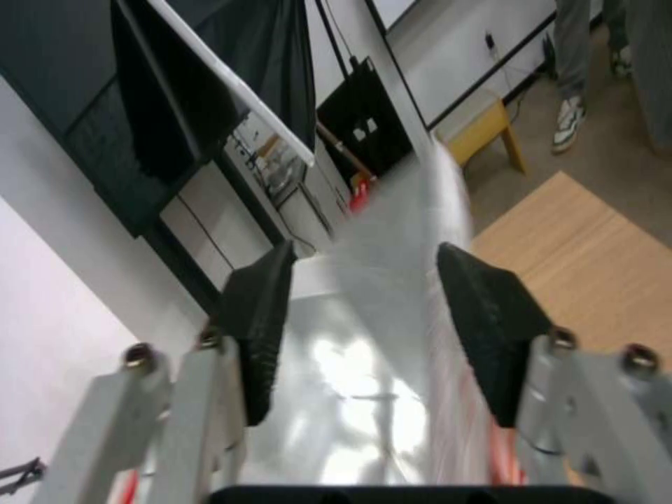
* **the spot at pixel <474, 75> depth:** 99.3 in
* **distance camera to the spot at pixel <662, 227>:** 48.3 in
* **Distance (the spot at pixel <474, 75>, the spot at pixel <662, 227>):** 63.2 in
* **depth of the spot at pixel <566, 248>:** 19.3 in
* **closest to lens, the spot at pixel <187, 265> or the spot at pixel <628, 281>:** The spot at pixel <628, 281>
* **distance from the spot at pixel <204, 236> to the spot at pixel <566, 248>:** 37.1 in
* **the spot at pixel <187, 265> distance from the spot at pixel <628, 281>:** 33.5 in
